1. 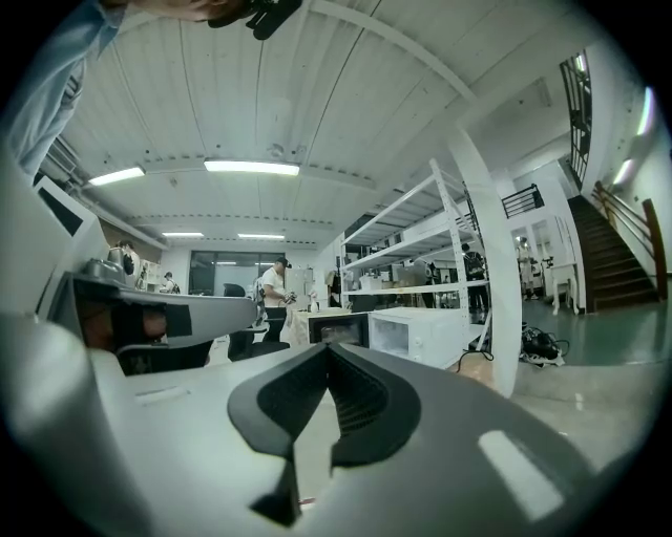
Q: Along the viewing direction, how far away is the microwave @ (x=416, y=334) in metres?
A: 0.54
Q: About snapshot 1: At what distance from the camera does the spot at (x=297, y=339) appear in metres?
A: 1.82
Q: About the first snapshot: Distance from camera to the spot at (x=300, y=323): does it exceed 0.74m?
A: Yep.
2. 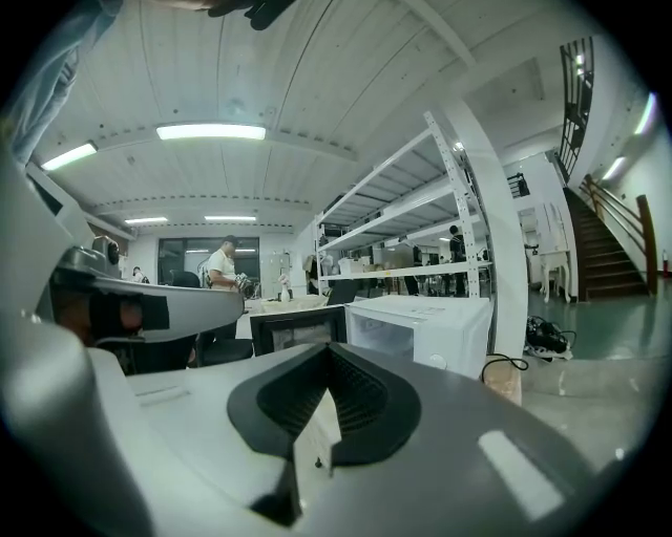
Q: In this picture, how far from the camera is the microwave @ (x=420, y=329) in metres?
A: 0.33
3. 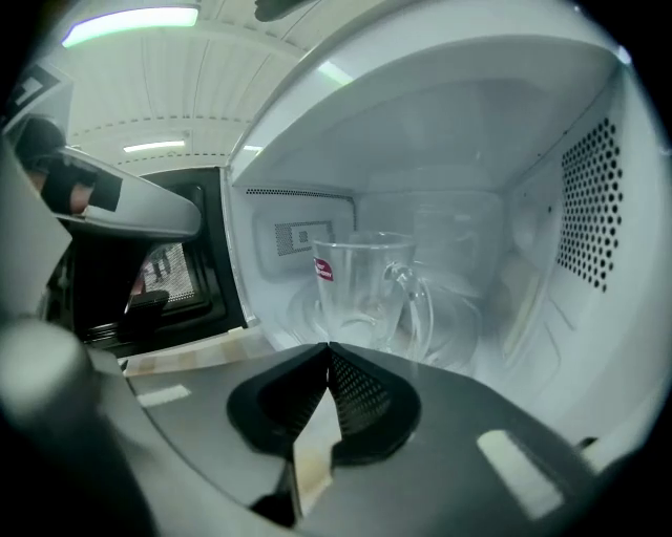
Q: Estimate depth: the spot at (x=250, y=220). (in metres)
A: 0.19
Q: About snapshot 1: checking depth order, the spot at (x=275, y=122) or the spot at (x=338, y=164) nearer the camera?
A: spot at (x=275, y=122)
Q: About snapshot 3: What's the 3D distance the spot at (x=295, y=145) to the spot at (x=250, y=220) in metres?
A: 0.14
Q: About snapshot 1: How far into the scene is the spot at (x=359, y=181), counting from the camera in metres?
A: 2.40
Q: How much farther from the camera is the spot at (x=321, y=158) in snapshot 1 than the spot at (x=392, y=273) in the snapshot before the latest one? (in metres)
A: 0.90
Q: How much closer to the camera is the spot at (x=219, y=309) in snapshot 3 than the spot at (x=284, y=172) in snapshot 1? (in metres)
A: 1.55
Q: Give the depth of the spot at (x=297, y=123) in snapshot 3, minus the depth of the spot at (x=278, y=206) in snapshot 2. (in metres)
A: -3.37
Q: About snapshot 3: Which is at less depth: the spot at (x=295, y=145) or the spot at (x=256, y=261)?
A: spot at (x=295, y=145)
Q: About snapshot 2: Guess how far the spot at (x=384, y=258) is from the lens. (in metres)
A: 1.52
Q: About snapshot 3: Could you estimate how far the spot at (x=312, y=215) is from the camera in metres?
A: 0.29
